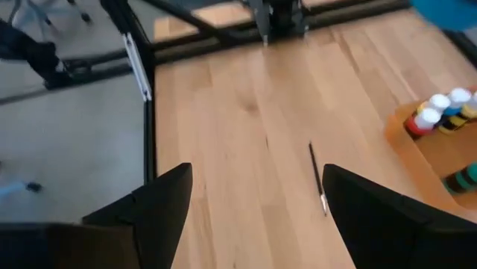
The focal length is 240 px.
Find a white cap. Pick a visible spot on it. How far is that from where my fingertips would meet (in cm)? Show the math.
Where the fingertips would meet: pixel (260, 174), depth ≈ 10.9 cm
White cap: pixel (428, 118), depth ≈ 37.5 cm
Forward = object depth − fingertip depth = 37.5 − 10.9 = 26.6 cm
Right of the fingertips ≈ 28.8 cm
Down from the fingertips ≈ -4.2 cm
Total distance = √(forward² + right² + down²) = √(26.6² + 28.8² + (-4.2)²) = 39.4 cm
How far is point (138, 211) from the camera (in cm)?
6.3
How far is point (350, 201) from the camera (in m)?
0.084
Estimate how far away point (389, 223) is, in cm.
6.7
